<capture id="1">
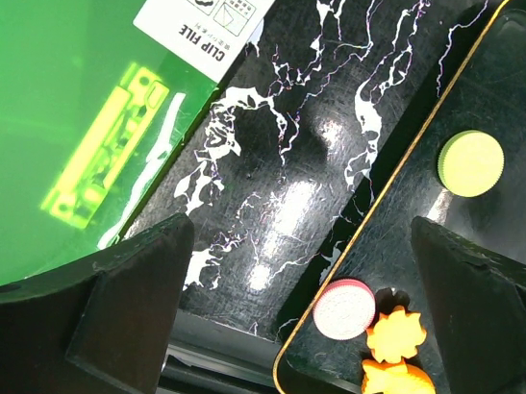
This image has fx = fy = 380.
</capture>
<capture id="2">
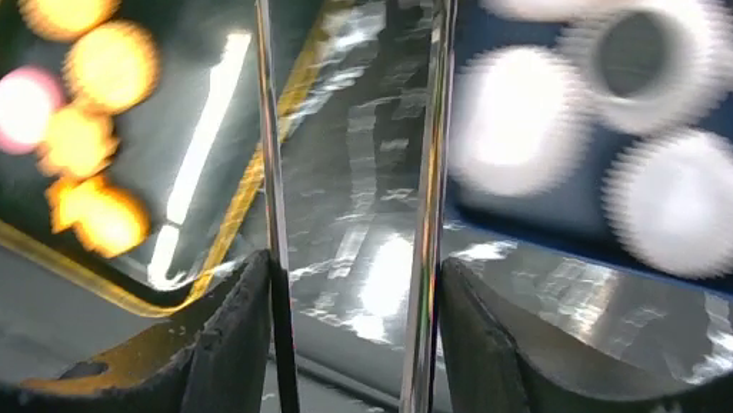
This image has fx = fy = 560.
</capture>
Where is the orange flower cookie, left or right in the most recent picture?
left
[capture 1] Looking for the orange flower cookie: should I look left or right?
right
